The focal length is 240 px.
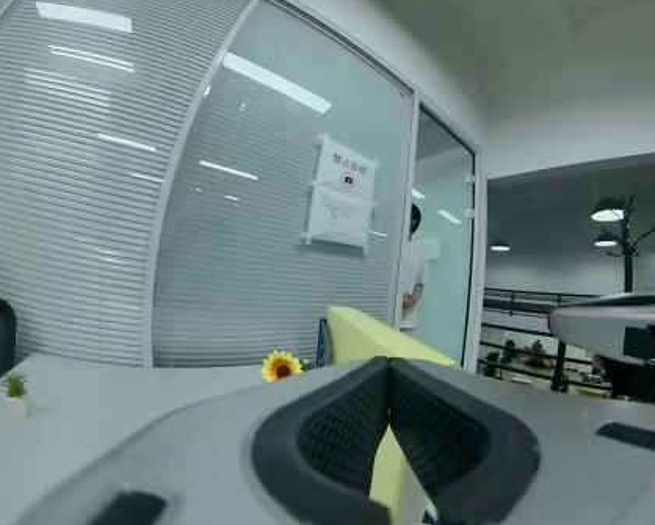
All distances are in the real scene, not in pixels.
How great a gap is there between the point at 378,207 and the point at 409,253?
421mm

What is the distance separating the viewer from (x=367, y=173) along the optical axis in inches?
43.92

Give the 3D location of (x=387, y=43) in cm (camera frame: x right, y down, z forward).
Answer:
(31.6, -145.3, 115.5)

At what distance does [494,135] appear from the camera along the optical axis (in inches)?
69.43

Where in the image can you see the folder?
[365, 333]

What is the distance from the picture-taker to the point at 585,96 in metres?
0.958

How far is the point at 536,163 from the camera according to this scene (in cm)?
141.6

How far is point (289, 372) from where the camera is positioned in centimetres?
56.2

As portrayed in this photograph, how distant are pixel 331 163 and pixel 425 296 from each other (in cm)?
106.5

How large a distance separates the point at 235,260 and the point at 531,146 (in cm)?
242.5

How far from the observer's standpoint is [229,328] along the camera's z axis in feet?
2.809

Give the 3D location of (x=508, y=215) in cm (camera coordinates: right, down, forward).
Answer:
(422.3, -108.3, 443.3)

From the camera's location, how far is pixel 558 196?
299.4cm

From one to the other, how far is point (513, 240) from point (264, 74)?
5968 mm

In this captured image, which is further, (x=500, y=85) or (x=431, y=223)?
(x=500, y=85)

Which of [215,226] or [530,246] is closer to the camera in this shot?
[215,226]

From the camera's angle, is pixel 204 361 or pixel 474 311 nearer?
pixel 204 361

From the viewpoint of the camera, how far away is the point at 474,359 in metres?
1.708
